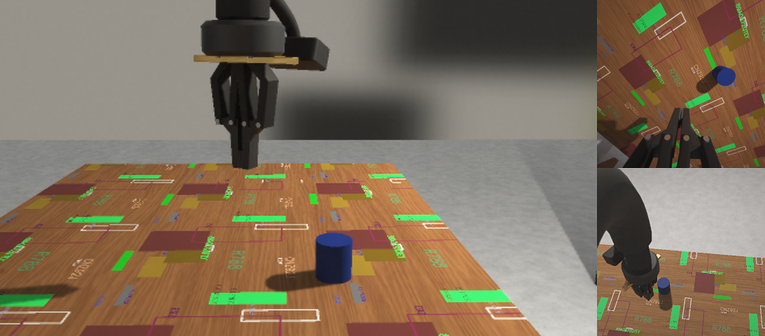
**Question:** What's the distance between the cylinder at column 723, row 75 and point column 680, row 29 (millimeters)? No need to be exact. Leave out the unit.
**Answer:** 123

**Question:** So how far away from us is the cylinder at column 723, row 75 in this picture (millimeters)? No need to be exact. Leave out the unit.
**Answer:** 151

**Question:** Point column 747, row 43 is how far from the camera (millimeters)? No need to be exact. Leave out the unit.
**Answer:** 160

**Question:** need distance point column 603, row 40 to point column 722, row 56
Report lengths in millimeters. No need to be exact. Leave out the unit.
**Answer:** 253

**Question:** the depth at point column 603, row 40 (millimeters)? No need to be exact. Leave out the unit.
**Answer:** 190

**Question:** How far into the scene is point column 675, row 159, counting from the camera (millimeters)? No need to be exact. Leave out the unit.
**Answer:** 308

